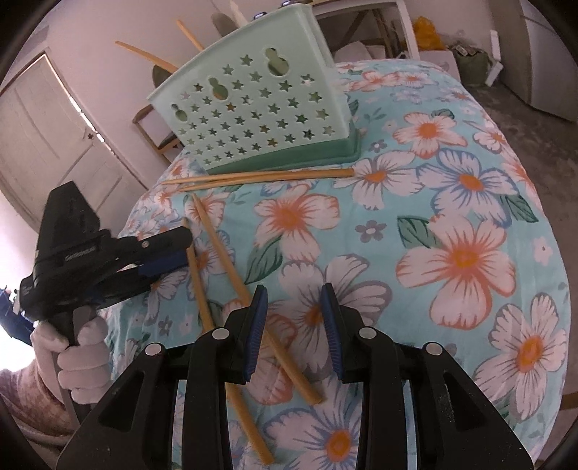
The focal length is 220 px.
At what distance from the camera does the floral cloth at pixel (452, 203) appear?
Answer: 11 cm
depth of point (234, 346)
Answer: 7 cm
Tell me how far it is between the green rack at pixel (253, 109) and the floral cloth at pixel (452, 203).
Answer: 16 cm
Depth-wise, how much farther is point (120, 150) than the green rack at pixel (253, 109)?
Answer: 100 cm
